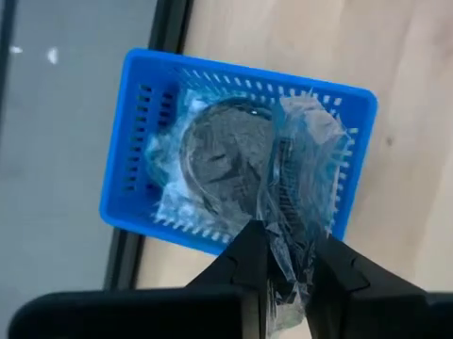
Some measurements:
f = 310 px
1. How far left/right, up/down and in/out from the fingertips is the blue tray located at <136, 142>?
Travel 8.7 cm to the left, 0.6 cm up and 9.9 cm forward.
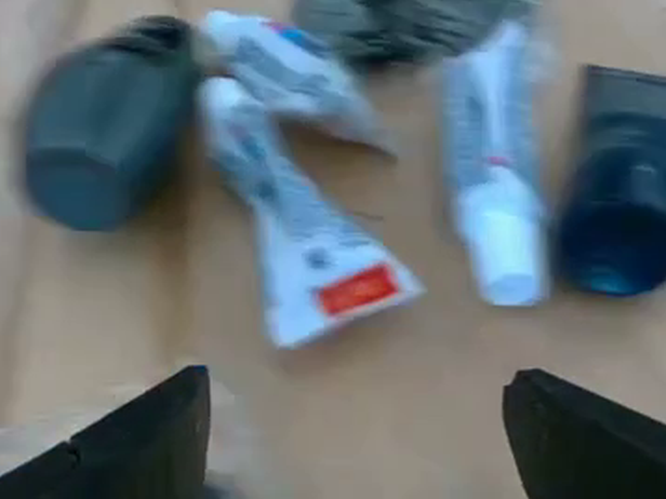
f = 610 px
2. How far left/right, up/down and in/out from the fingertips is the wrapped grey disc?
Travel 3.7 cm to the right, 7.8 cm up and 16.9 cm forward.
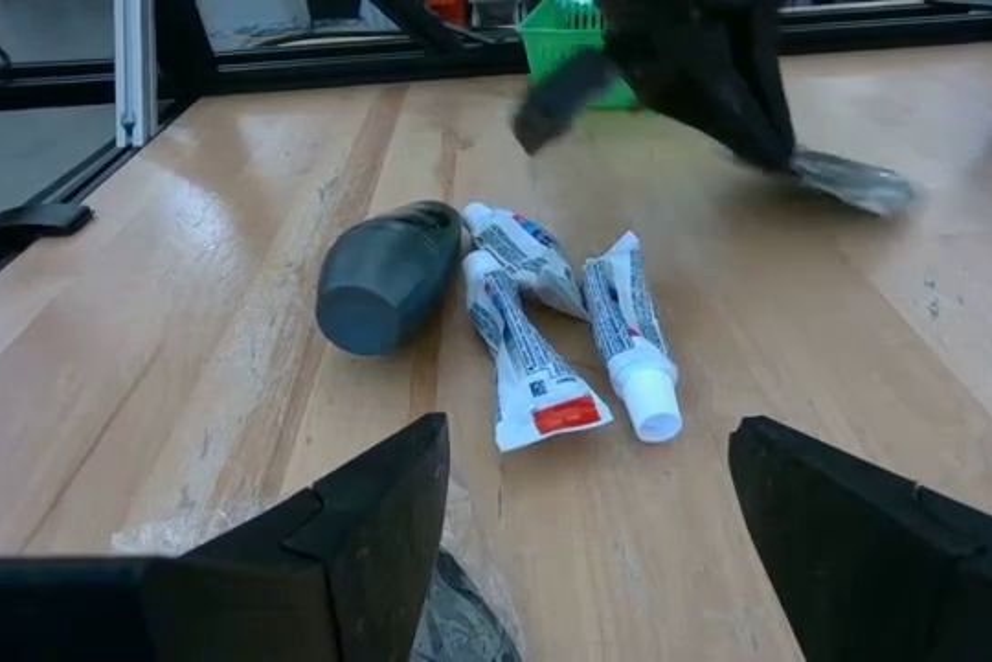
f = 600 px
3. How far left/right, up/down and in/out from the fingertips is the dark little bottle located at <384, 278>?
Travel 6.1 cm to the left, 0.1 cm up and 10.6 cm forward.
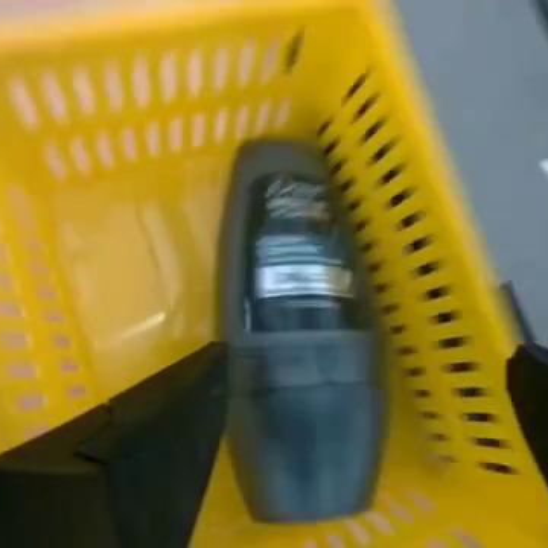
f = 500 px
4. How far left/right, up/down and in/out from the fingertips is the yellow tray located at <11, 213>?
Travel 8.5 cm to the left, 2.8 cm up and 2.1 cm forward.
